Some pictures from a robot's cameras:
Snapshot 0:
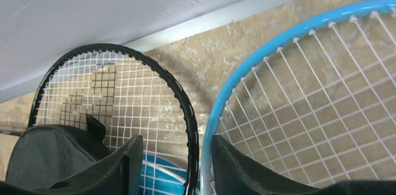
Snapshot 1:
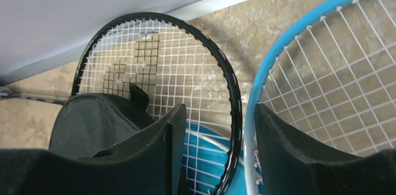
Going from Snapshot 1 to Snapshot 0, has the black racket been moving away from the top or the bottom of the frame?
the top
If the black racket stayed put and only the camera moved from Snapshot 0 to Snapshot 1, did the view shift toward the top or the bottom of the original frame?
the bottom
